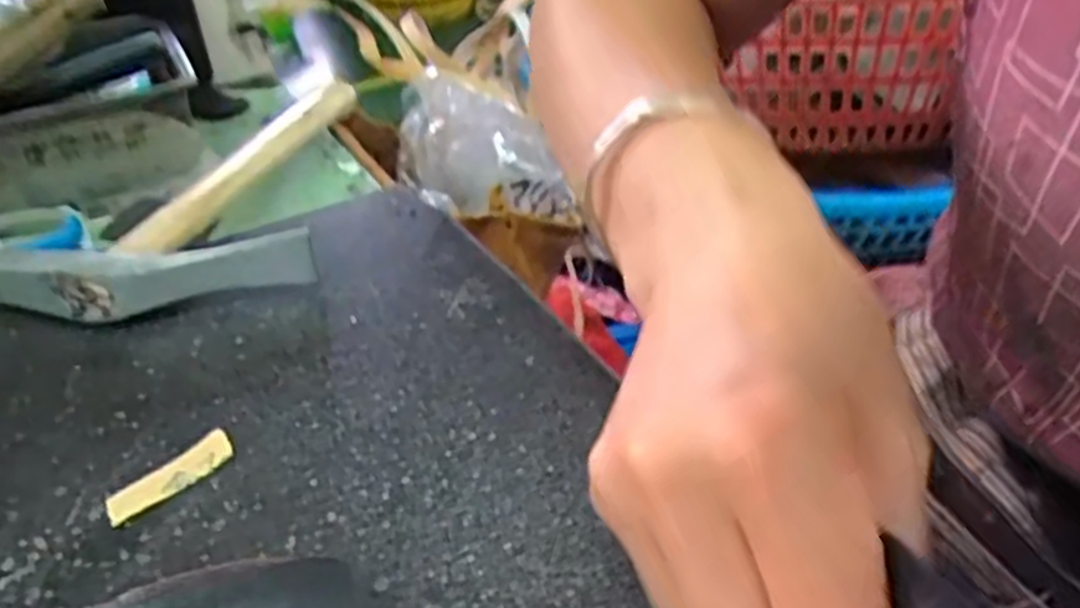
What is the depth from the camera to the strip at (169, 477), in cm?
26.6
